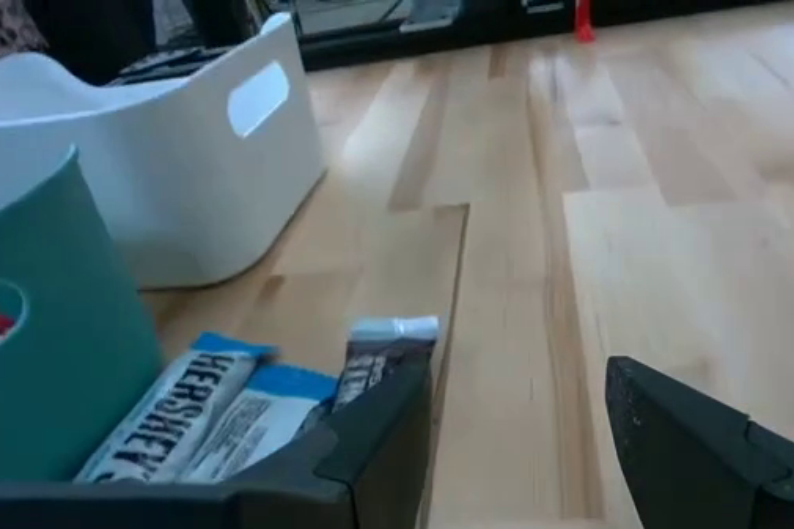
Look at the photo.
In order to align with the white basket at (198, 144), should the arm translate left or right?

Left

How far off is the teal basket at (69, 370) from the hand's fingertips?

~0.125 m

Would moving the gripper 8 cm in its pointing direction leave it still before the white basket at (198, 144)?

Yes

